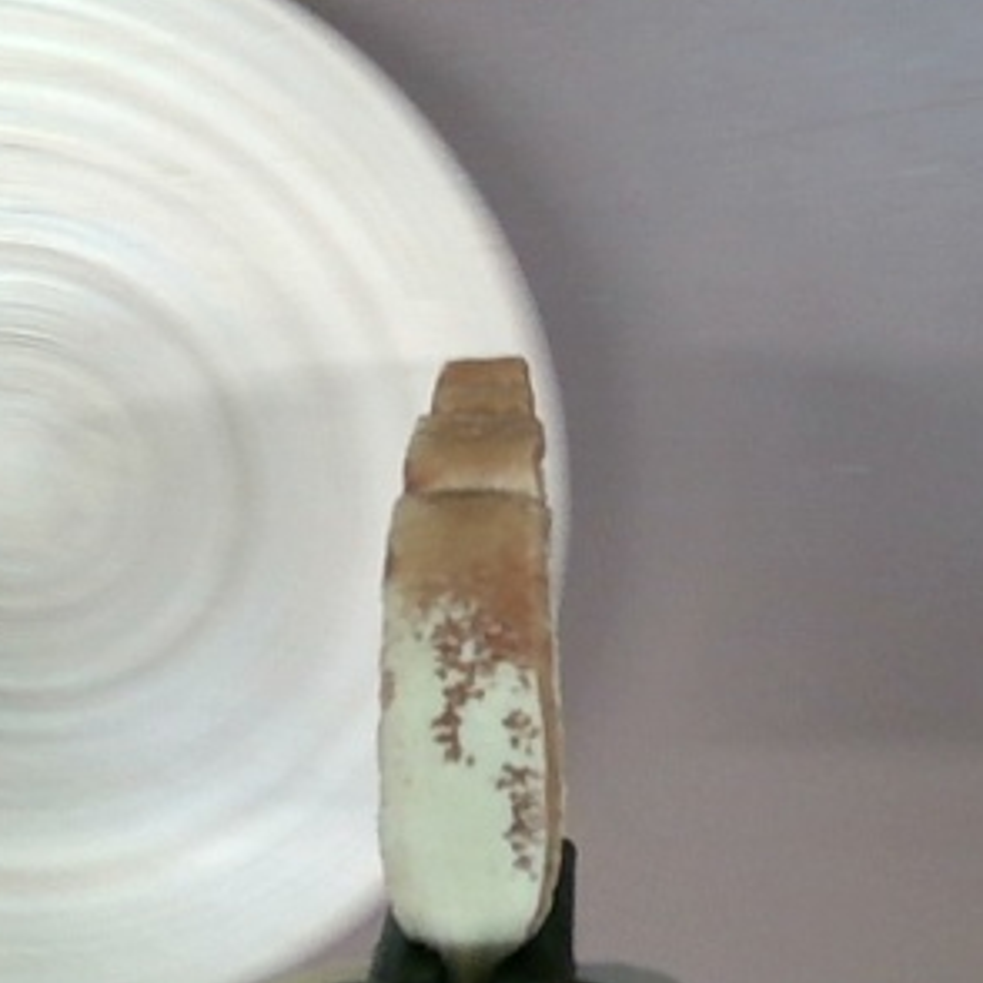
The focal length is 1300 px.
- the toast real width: 2 cm
